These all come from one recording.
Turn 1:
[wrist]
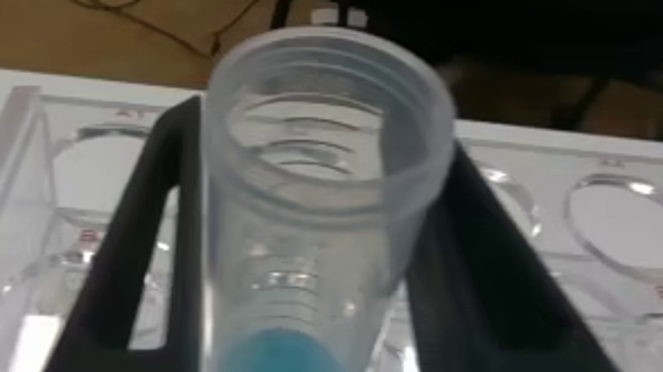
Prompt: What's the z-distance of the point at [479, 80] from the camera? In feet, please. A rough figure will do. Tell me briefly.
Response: Estimated at 5 ft.

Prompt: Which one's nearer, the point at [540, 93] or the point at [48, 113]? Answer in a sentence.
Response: The point at [48, 113] is closest.

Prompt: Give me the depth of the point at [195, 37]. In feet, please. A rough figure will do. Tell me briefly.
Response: About 5 ft.

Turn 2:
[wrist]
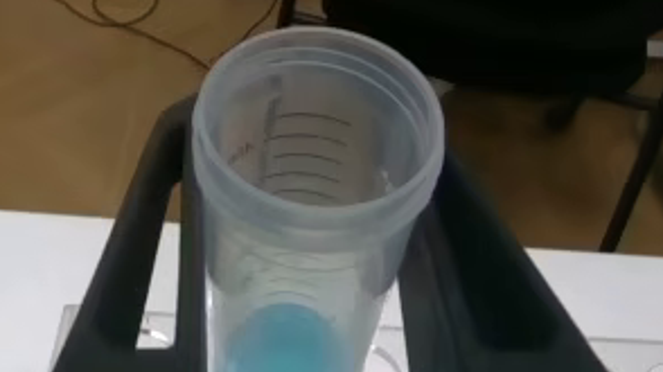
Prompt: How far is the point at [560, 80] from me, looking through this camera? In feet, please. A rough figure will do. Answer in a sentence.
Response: The depth is 3 ft.

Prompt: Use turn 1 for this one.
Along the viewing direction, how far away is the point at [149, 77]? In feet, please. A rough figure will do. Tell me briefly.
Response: Maybe 5 ft.

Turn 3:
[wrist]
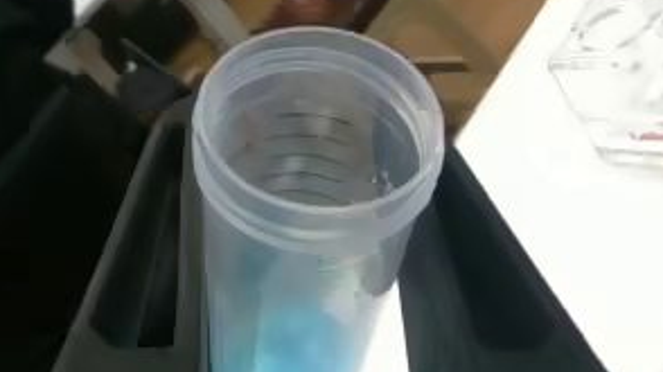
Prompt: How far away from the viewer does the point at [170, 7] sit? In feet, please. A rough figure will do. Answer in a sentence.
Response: It's about 10 ft away.

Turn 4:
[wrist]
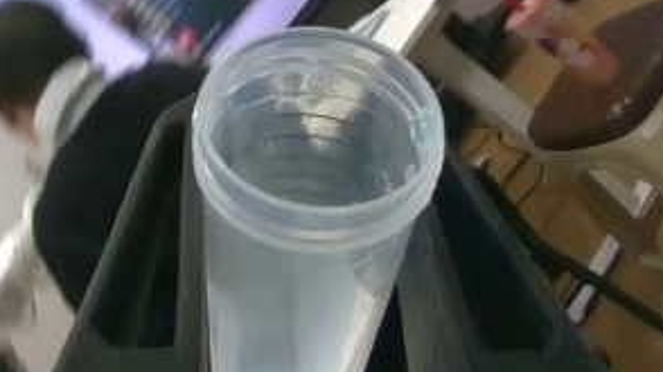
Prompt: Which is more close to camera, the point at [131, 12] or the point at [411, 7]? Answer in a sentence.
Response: The point at [411, 7] is closer.

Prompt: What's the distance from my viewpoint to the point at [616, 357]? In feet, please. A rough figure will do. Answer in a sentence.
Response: That's 5 ft.

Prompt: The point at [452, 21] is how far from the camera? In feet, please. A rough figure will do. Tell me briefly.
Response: 11 ft from the camera.

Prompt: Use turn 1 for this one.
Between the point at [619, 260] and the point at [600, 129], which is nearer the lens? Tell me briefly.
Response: The point at [619, 260], I think.

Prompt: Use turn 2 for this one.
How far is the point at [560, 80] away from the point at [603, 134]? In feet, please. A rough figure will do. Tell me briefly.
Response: approx 2 ft

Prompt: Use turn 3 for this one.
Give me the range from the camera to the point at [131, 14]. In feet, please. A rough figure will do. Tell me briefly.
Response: Somewhere near 10 ft.

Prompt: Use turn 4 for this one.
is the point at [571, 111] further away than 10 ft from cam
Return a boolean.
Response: false

